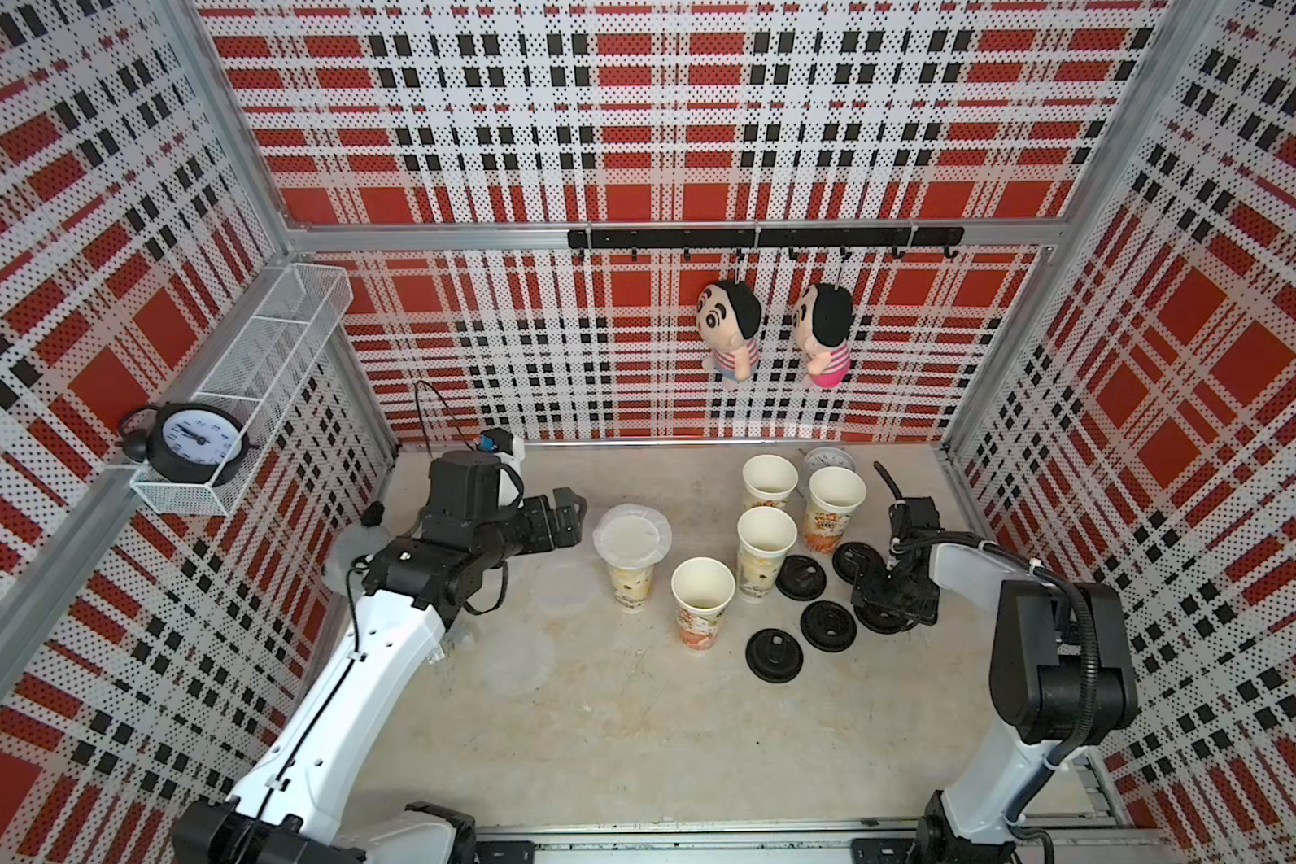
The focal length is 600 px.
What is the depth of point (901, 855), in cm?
75.4
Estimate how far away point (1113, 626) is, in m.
0.510
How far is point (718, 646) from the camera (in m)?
0.943
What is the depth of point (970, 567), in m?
0.641
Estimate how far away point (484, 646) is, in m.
0.961
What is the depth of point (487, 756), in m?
0.849
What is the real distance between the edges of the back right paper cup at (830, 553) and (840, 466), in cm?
15.2
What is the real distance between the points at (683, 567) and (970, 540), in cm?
36.2
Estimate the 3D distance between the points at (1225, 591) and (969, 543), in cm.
30.6
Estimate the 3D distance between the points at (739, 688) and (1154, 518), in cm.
60.5
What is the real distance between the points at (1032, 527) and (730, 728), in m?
0.646
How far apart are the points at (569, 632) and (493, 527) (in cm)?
39.5
